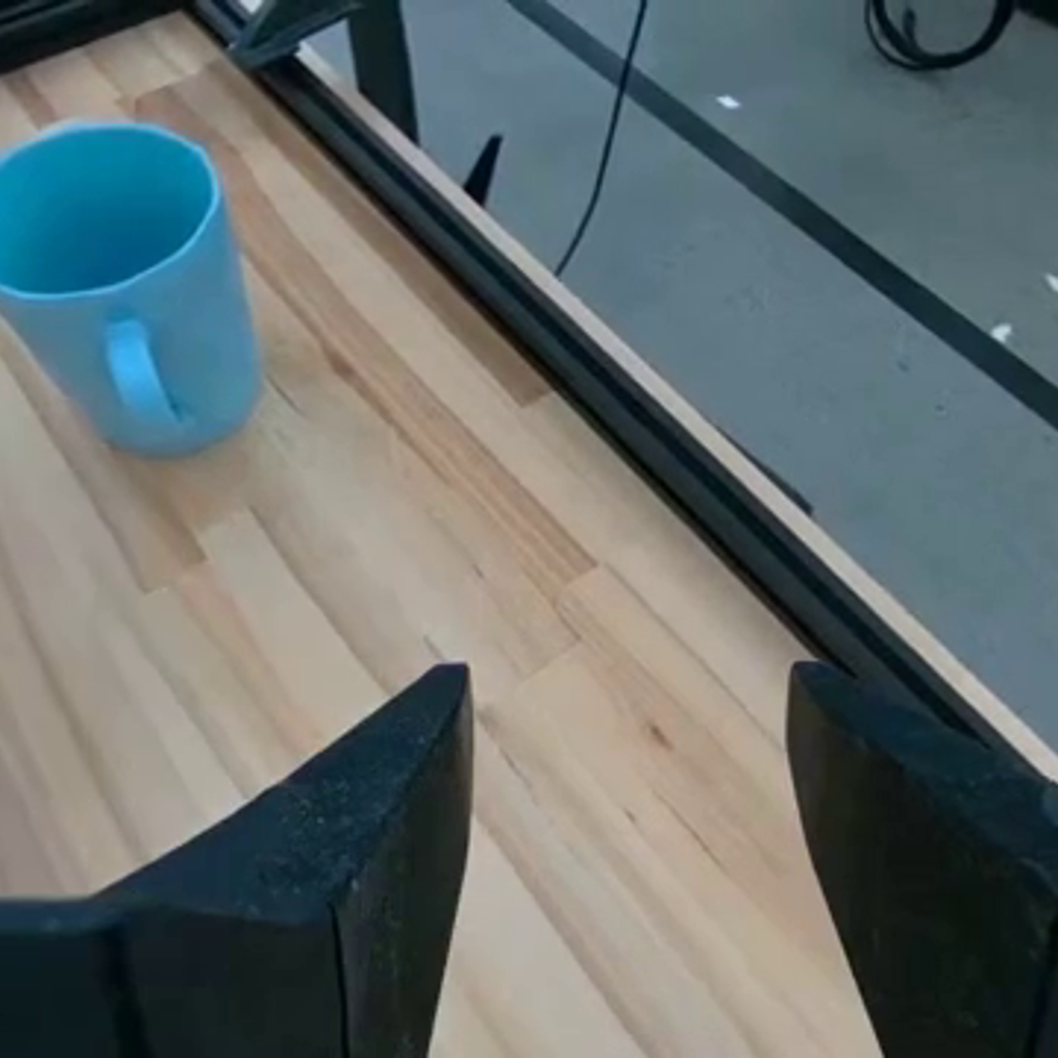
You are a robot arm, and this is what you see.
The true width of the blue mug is 8 centimetres.
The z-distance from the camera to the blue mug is 37 centimetres.
